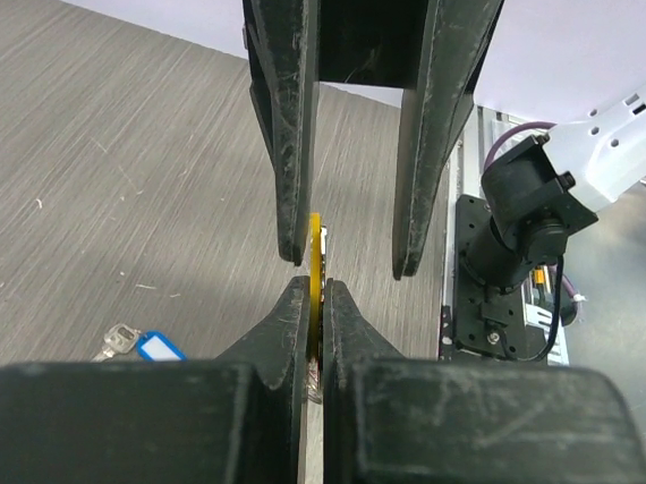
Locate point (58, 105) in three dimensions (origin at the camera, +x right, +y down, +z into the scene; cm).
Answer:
(-29.8, -15.3, 49.1)

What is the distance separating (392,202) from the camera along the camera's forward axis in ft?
1.680

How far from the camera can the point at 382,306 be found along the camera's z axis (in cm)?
42.4

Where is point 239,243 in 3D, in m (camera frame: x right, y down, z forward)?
(-0.081, 0.001, 0.434)

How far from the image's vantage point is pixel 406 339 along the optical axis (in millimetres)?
409

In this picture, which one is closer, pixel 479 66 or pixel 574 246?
pixel 479 66

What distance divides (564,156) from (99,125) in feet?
1.521

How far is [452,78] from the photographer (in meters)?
0.103

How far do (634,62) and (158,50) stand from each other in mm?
635

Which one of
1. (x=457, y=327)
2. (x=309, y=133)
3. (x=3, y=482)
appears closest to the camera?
(x=3, y=482)

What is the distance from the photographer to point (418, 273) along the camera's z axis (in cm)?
45.7

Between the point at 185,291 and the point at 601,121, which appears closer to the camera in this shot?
the point at 601,121

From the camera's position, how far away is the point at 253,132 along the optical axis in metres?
0.533

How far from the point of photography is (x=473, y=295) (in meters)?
0.442

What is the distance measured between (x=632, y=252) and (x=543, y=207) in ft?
0.951

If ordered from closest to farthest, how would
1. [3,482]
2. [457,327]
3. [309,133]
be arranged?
[3,482] → [309,133] → [457,327]

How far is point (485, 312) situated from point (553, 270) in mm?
126

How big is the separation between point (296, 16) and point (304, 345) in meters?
0.075

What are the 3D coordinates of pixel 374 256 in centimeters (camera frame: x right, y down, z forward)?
(5.3, 1.5, 45.8)

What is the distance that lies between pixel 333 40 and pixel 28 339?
33.2 cm

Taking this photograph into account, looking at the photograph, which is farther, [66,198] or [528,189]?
[66,198]

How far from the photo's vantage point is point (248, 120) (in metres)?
0.544

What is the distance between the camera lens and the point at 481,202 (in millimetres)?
529
